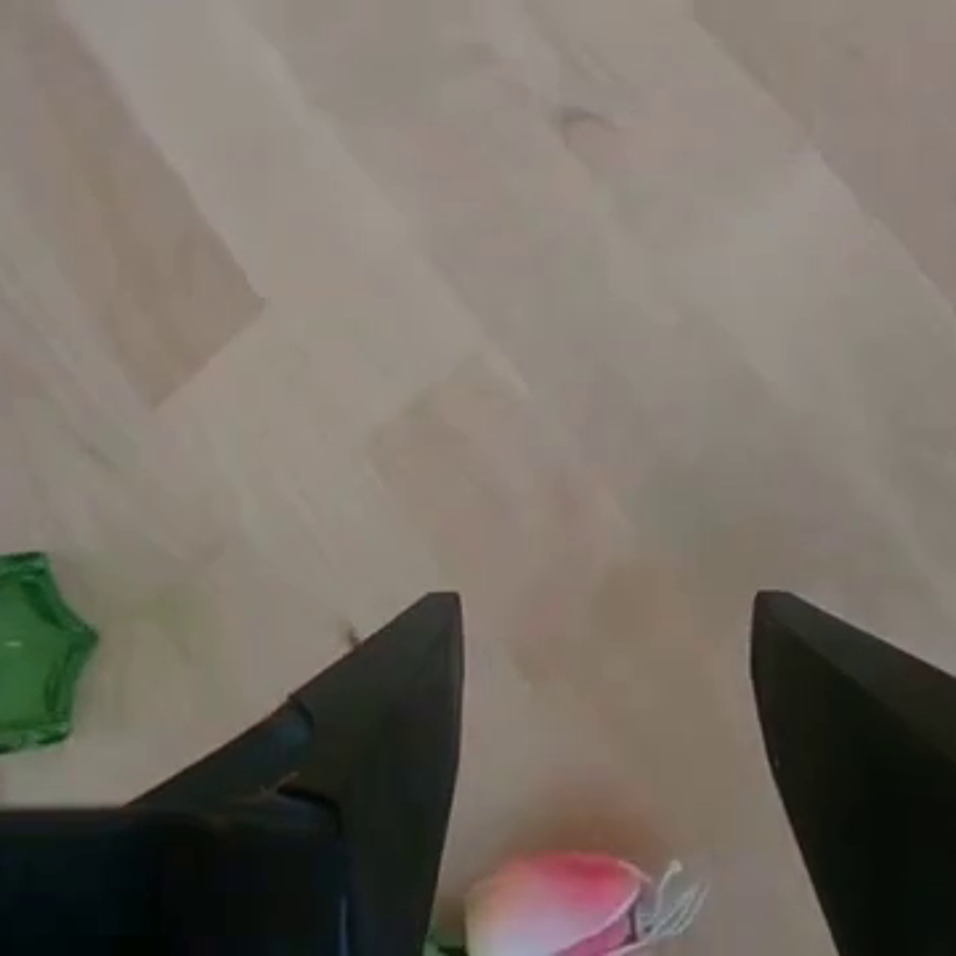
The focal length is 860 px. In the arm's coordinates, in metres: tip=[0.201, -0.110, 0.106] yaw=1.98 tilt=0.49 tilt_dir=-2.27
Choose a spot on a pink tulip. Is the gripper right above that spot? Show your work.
Pink tulip: pixel (564, 901)
Going straight down, the gripper lands at: (673, 586)
Gap right in the image ~ -0.024 m
Gap up in the image ~ -0.071 m
Image right, in the arm's axes = (cos(yaw), sin(yaw)) = (cos(1.98), sin(1.98)) = (-0.398, 0.917)
Image up, in the arm's axes = (-sin(yaw), cos(yaw)) = (-0.917, -0.398)
Move = gap right * image right + gap up * image up = -0.024 * (-0.398, 0.917) + (-0.071) * (-0.917, -0.398) = (0.075, 0.006) m
New position = tip + move = (0.201, -0.110) + (0.075, 0.006) = (0.276, -0.104) m
Length of the move = sqrt(0.075**2 + 0.006**2) = 0.075 m
Lined up (within 0.02 m)? 0.075 >= 0.02, so no
